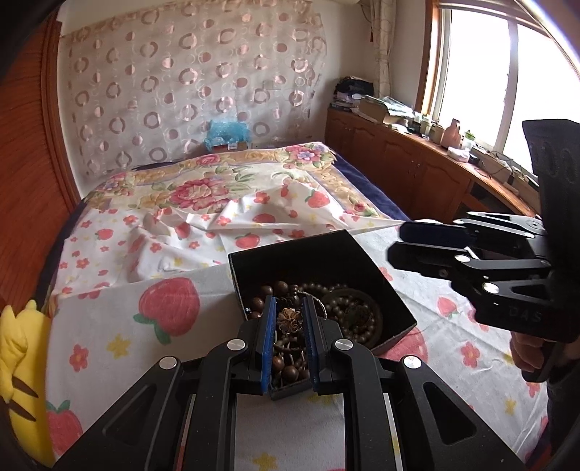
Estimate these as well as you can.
Operator: Is the strawberry-print cloth at [109, 326] less than 12 centimeters out from the lens? Reply YES or NO.
Robot: NO
Operator: From this vantage point, how far off is the black box at [395, 301]? [centimetres] Leave out the unit.
Robot: 17.8
Operator: Depth to pixel [339, 179], please. [centimetres] Leave out the unit.
Robot: 107.7
Operator: Pixel [318, 60]: how much farther than pixel [293, 272]? [centimetres] Leave out the unit.
Robot: 124.0
